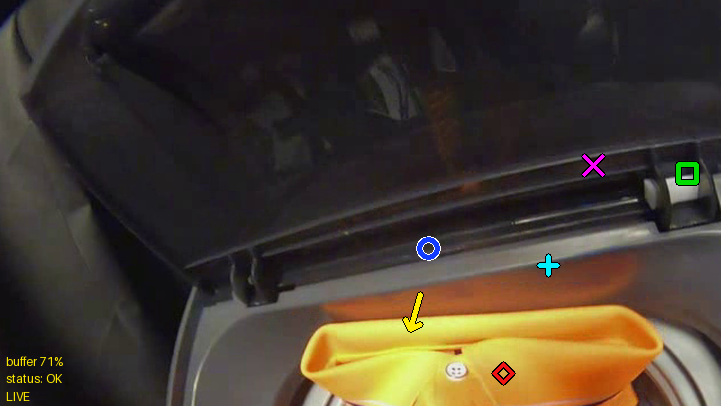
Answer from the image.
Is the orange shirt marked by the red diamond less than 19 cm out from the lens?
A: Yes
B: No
A
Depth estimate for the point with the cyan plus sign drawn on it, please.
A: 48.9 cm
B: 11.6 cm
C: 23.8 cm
B
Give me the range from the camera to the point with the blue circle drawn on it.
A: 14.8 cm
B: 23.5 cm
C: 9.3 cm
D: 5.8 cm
A
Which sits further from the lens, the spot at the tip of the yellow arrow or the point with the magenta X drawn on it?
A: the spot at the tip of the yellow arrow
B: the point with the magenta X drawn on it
A
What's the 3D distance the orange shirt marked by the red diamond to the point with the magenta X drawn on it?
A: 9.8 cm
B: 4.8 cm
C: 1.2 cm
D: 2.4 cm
A
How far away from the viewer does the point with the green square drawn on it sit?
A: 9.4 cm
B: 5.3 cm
A
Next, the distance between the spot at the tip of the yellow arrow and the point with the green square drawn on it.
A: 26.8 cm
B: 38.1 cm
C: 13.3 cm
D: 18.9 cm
C
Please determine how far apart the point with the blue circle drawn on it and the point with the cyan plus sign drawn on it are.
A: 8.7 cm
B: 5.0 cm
B
